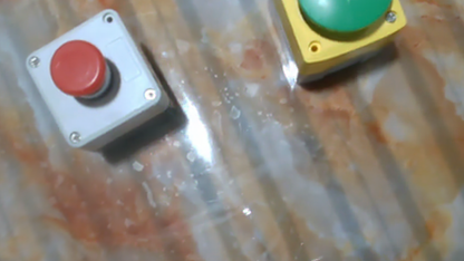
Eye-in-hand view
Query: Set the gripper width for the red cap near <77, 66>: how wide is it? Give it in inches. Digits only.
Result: 1.4
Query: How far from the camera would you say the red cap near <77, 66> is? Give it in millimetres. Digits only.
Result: 310
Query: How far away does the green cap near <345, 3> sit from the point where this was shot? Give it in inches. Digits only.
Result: 12.2
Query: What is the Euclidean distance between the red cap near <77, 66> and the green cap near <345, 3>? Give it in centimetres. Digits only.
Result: 16.8
